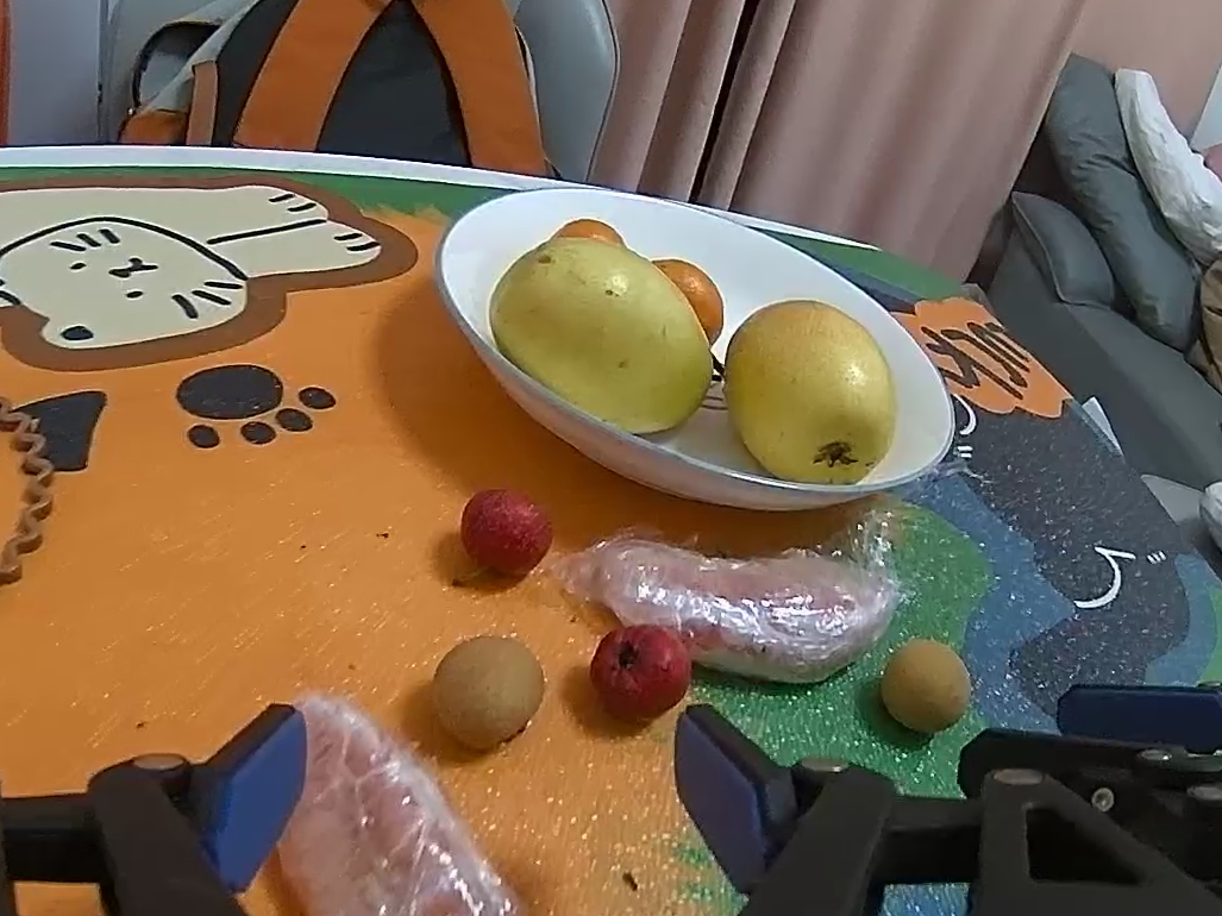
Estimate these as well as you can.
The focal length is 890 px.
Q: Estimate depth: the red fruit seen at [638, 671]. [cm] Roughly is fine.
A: 22 centimeters
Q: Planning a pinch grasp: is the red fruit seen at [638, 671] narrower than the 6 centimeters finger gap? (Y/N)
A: Y
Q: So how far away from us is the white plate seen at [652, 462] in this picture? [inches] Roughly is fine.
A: 10 inches
